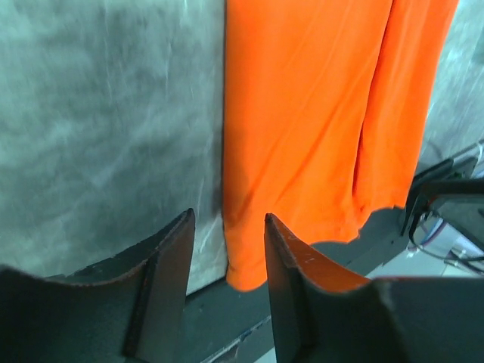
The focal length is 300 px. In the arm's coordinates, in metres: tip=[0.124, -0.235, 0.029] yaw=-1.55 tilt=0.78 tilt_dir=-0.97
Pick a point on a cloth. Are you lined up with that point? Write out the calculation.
Cloth: at (330, 77)
Where the gripper would land, going straight down: (206, 201)
Gap right in the image ~ 0.085 m
Gap up in the image ~ 0.059 m
Image right, in the arm's axes = (cos(yaw), sin(yaw)) = (cos(-1.55), sin(-1.55)) = (0.021, -1.000)
Image up, in the arm's axes = (-sin(yaw), cos(yaw)) = (1.000, 0.021)
Move = gap right * image right + gap up * image up = 0.085 * (0.021, -1.000) + 0.059 * (1.000, 0.021) = (0.061, -0.084) m
New position = tip + move = (0.124, -0.235) + (0.061, -0.084) = (0.185, -0.319) m
Distance to move = sqrt(0.061**2 + (-0.084)**2) = 0.104 m
Lined up (within 0.02 m)? 0.104 >= 0.02, so no
